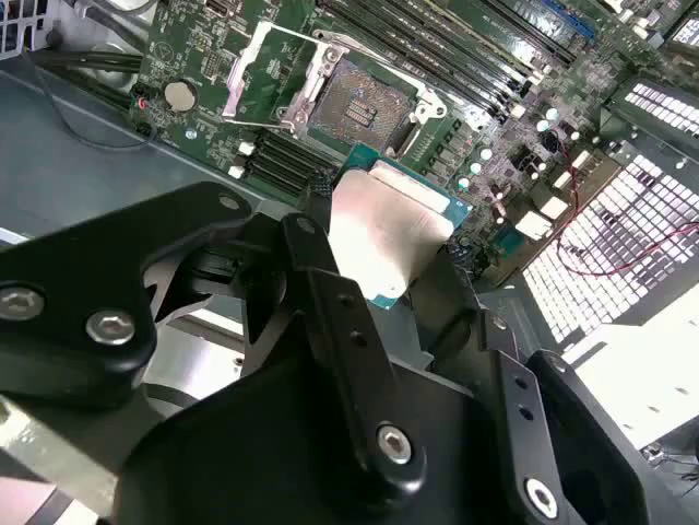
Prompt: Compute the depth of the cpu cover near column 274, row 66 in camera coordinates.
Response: Its depth is about 28.5 cm.

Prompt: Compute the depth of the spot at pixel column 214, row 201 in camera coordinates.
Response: Its depth is about 10.1 cm.

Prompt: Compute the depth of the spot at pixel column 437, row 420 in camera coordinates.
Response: Its depth is about 8.0 cm.

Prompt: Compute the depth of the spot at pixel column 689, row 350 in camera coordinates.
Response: Its depth is about 45.1 cm.

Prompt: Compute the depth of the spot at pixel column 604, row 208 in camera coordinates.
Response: Its depth is about 28.4 cm.

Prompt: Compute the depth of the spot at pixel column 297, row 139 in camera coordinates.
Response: Its depth is about 31.1 cm.

